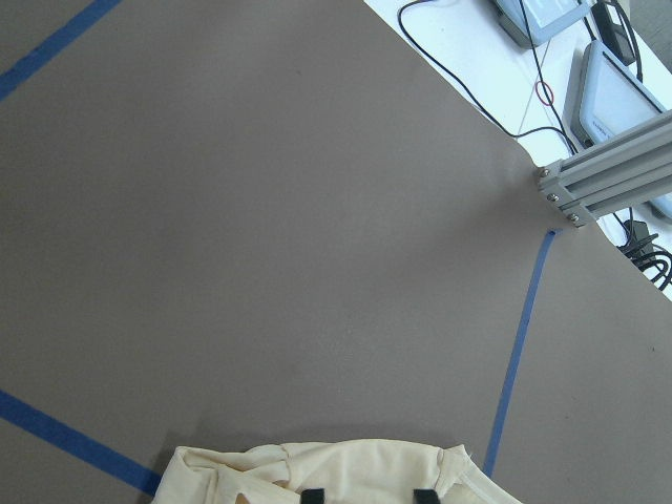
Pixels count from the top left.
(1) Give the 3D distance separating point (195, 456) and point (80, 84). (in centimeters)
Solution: Looks like 22.0 centimeters.
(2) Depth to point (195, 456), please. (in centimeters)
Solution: Looks like 25.9 centimeters.
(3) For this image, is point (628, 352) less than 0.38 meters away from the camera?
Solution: No.
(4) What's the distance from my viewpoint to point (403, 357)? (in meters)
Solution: Its depth is about 0.348 meters.
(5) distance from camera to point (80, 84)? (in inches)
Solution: It's about 11.1 inches away.
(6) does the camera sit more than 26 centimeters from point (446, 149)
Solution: Yes.
